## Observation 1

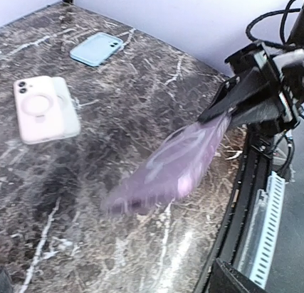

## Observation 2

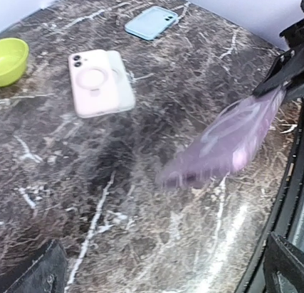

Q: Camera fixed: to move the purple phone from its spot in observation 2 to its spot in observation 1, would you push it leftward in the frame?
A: yes
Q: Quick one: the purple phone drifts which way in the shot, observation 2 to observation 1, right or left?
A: left
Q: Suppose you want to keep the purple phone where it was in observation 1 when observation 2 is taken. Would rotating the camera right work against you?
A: no
